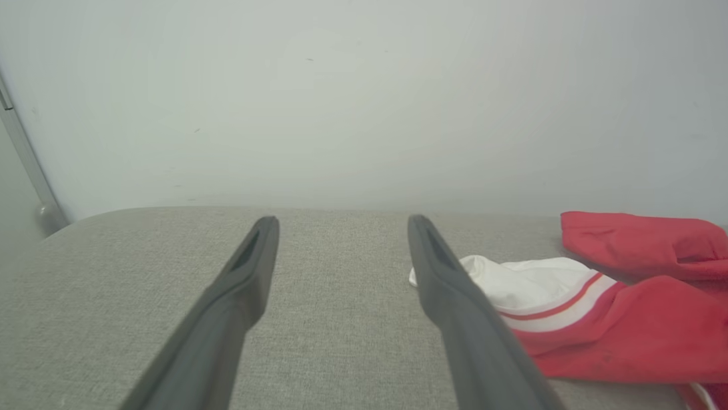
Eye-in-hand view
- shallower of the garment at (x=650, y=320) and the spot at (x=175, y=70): the garment at (x=650, y=320)
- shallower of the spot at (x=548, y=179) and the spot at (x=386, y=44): the spot at (x=386, y=44)
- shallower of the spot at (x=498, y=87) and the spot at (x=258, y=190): the spot at (x=498, y=87)
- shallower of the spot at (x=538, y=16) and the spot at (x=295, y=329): the spot at (x=295, y=329)
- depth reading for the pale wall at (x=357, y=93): 52.6 cm
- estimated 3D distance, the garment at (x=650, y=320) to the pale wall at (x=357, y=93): 45.4 cm
